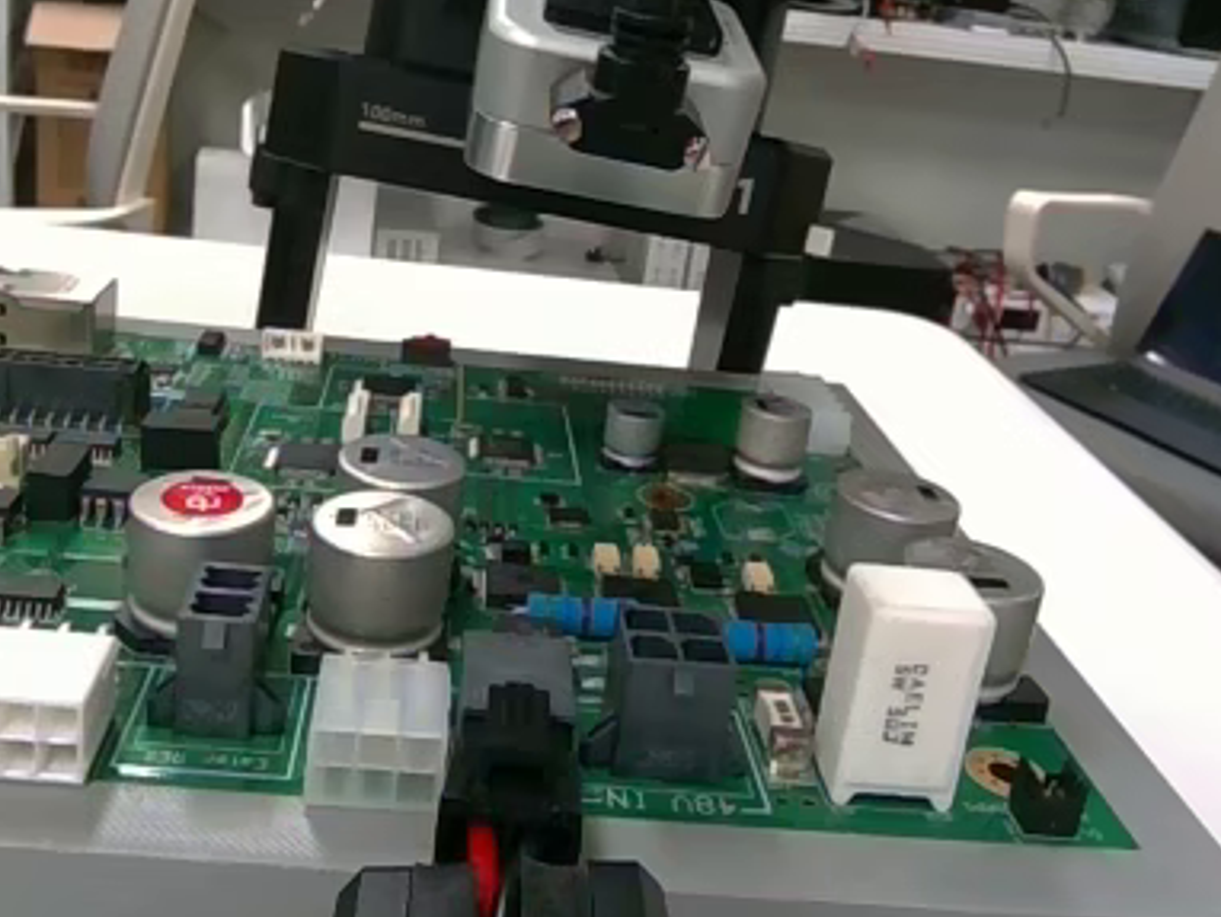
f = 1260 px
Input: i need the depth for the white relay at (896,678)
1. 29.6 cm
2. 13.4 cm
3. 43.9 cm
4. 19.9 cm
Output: 2
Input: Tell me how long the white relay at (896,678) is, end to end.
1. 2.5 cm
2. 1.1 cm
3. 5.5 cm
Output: 1
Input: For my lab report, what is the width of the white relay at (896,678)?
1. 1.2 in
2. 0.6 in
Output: 2
